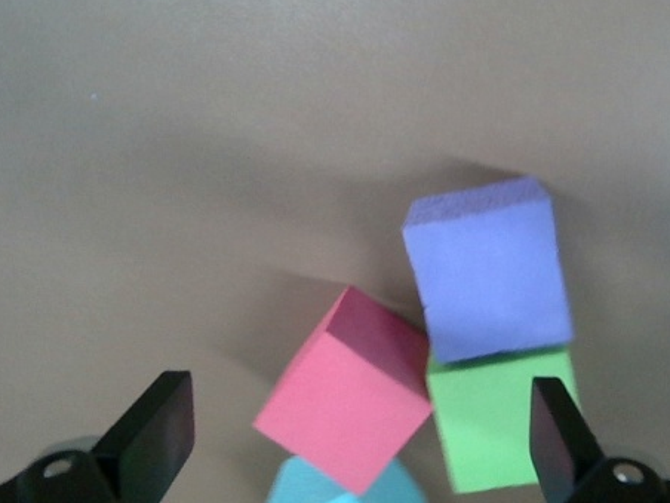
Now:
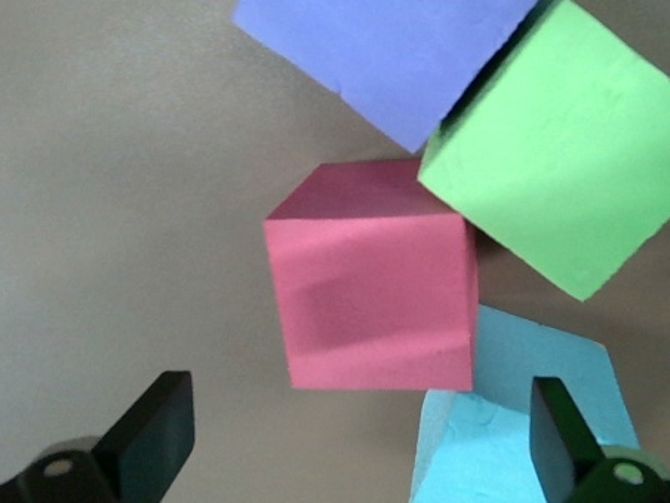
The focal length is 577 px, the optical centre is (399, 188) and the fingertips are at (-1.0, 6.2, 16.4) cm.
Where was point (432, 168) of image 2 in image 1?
[438, 376]
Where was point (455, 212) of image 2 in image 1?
[430, 405]
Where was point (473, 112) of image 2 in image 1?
[481, 369]
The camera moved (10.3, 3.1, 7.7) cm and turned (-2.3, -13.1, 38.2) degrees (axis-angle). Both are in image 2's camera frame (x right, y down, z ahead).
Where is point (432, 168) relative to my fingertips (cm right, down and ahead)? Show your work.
Same point in image 1: (438, 376)
Lens distortion: small
Without the rotation = (438, 376) rotated by (2.3, 13.1, -38.2) degrees = (673, 252)
Parallax in x = 673 − 432 = 241 px
Pixels from centre = 673 − 399 = 274 px
Depth = (focal length × move right − pixels from centre × move ahead) ÷ parallax = (577 × 10.3 − 274 × 7.7) ÷ 241 = (5943.1 − 2109.8) ÷ 241 = 3833.3 ÷ 241 = 15.9 cm
Right of the camera = (x − centre x) × depth ÷ focal length = (432 − 399) × 15.9 ÷ 577 = 0.9 cm
Down from the camera = (y − centre y) × depth ÷ focal length = (168 − 188) × 15.9 ÷ 577 = -0.6 cm
Offset = (right, down, depth) − fingertips = (0.9, -0.6, 15.9) − (-1.0, 6.2, 16.4) = (1.9, -6.8, -0.5) cm
Is that point where the fingertips would close? no
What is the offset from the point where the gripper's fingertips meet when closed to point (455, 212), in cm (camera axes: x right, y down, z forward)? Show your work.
Same point in image 1: (430, 405)
Lens distortion: small
Without the rotation = (430, 405) rotated by (2.3, 13.1, -38.2) degrees = (685, 281)
Parallax in x = 685 − 455 = 230 px
Pixels from centre = 685 − 399 = 286 px
Depth = (focal length × move right − pixels from centre × move ahead) ÷ parallax = (577 × 10.3 − 286 × 7.7) ÷ 230 = (5943.1 − 2202.2) ÷ 230 = 3740.9 ÷ 230 = 16.3 cm
Right of the camera = (x − centre x) × depth ÷ focal length = (455 − 399) × 16.3 ÷ 577 = 1.6 cm
Down from the camera = (y − centre y) × depth ÷ focal length = (212 − 188) × 16.3 ÷ 577 = 0.7 cm
Offset = (right, down, depth) − fingertips = (1.6, 0.7, 16.3) − (-1.0, 6.2, 16.4) = (2.6, -5.5, -0.1) cm
Is that point where the fingertips would close? no
